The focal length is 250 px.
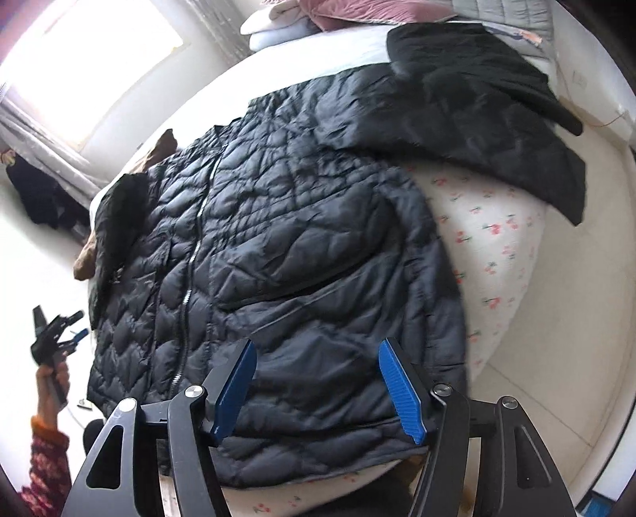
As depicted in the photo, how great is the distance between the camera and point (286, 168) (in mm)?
325

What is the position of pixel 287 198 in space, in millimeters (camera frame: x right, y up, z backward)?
(-38, 99, -296)

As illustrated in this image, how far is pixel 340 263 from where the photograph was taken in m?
0.21

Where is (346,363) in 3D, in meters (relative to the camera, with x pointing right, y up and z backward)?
(0.021, -0.061, -0.171)

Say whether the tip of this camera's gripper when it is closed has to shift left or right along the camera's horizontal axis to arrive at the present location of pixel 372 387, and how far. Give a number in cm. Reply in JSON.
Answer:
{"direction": "right", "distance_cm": 3.7}

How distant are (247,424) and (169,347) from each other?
6.53 inches

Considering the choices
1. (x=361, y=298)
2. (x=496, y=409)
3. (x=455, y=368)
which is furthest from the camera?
(x=361, y=298)

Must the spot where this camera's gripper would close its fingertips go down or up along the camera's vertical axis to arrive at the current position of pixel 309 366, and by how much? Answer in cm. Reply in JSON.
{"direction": "down", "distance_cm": 3.0}

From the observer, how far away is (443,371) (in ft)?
0.48

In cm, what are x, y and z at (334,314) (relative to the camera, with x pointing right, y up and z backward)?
(1.3, -2.9, -19.5)

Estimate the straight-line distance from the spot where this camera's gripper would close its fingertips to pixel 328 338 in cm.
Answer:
5.7

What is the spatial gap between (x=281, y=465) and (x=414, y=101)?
433 mm

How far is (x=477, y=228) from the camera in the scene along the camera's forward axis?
0.21 metres

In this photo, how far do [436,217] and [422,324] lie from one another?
12.9 centimetres

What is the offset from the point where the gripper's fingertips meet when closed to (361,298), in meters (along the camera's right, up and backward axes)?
(0.032, 0.021, -0.062)

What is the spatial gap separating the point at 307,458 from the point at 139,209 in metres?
0.62

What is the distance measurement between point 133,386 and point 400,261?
1.299 ft

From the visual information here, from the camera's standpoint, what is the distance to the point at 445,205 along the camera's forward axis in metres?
0.24

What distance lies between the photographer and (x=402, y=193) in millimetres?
225

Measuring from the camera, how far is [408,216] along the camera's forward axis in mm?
211

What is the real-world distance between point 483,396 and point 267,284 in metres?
0.22

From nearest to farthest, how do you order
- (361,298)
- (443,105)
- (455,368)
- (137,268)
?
1. (455,368)
2. (361,298)
3. (443,105)
4. (137,268)

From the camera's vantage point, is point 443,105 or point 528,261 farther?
point 443,105

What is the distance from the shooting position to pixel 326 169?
295 millimetres

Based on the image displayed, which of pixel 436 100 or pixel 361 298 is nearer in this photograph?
pixel 361 298

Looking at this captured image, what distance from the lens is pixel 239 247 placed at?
10.69 inches

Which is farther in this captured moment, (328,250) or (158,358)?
(158,358)
